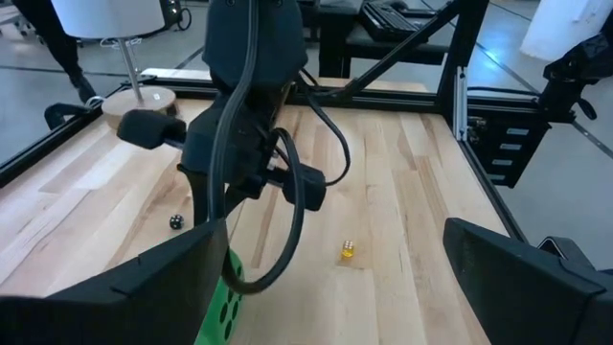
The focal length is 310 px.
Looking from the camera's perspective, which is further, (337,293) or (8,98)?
(8,98)

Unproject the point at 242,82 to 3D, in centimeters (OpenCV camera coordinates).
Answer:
(-3.8, -5.2, 17.5)

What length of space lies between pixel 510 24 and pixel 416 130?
6130mm

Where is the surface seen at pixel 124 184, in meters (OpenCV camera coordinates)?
(-0.280, 0.014, 0.467)

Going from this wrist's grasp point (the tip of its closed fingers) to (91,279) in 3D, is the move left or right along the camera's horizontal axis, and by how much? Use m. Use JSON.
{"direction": "left", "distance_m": 0.056}

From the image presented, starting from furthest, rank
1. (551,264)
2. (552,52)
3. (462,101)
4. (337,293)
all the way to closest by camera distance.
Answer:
(552,52), (462,101), (337,293), (551,264)

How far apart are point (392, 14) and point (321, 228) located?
0.937 metres

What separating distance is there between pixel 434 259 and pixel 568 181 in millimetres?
2390

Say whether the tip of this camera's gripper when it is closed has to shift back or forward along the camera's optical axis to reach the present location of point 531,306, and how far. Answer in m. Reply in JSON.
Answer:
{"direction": "back", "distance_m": 0.039}

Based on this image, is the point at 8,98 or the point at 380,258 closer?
the point at 380,258

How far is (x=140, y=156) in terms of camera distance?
526 millimetres

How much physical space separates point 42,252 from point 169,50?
415.7 cm

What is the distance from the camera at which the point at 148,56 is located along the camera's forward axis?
3698mm

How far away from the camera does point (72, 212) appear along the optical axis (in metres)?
0.418

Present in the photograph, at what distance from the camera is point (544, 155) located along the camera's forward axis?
2.365 metres

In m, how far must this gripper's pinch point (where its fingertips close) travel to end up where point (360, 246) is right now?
0.291

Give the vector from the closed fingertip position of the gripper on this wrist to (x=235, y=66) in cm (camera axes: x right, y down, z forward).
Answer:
(-5.6, -8.6, 8.1)

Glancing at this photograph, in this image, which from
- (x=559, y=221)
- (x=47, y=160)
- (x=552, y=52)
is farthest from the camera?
(x=552, y=52)

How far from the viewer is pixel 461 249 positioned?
0.317 feet

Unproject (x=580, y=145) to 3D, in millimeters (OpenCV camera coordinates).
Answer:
(2231, -246, 2518)

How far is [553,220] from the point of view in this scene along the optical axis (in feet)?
5.913

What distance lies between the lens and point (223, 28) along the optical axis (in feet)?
0.606

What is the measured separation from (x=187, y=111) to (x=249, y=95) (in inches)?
18.89

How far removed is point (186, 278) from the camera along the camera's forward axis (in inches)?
3.10

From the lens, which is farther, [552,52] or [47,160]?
[552,52]

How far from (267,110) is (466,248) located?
0.195m

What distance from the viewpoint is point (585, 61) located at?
59.6cm
